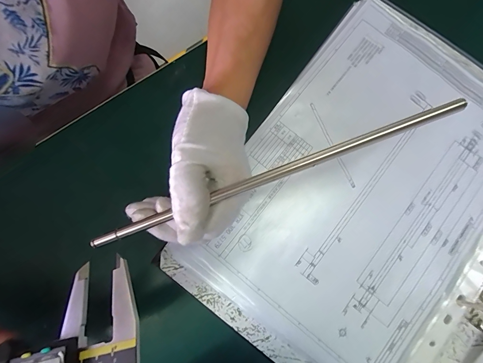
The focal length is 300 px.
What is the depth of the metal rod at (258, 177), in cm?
19.0
